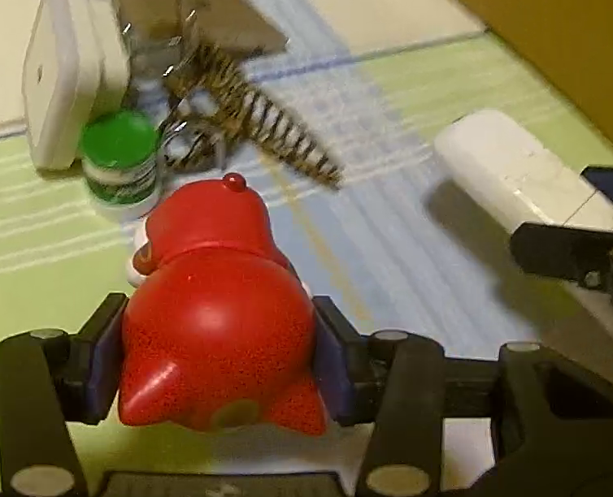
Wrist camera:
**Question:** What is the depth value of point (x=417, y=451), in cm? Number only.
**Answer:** 7.4

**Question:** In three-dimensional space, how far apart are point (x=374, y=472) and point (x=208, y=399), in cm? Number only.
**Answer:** 6.1

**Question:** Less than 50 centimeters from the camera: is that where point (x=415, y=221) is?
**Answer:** yes

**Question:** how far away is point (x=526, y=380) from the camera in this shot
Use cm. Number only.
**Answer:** 8.9

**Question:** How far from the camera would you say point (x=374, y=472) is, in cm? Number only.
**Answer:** 7.0

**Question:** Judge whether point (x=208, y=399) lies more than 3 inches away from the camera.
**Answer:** yes

